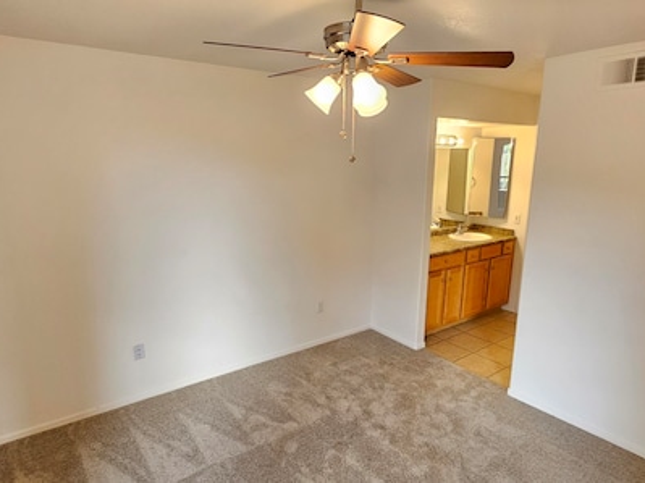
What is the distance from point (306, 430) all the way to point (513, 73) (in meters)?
2.91

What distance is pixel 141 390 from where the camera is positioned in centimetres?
301

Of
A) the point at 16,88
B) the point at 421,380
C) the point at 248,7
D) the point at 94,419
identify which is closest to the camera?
the point at 248,7

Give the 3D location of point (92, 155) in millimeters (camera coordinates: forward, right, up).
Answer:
(2572, -1413, 527)

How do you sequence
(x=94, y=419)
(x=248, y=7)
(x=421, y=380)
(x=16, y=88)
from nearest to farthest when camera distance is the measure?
(x=248, y=7) < (x=16, y=88) < (x=94, y=419) < (x=421, y=380)

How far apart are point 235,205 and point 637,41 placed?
2649mm

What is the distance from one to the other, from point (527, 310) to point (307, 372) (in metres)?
1.73

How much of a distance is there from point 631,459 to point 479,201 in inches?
116

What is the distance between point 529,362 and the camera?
307cm

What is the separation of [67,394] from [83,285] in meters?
0.74

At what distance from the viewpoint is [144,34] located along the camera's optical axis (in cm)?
224

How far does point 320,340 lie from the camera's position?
399 cm

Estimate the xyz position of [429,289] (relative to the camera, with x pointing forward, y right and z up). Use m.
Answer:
(4.02, 1.01, -0.46)

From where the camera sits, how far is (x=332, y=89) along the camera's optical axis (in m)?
1.77

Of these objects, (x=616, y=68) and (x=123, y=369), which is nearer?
(x=616, y=68)

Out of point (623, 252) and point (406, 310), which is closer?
point (623, 252)

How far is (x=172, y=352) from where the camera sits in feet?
10.2

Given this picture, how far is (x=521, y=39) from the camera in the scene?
2.28 metres

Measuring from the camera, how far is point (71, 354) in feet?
8.85

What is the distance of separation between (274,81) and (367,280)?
2072mm

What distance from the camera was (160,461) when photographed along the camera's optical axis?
7.97ft

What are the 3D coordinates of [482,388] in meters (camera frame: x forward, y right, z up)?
(3.27, 1.23, -1.13)

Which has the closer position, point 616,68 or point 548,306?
point 616,68
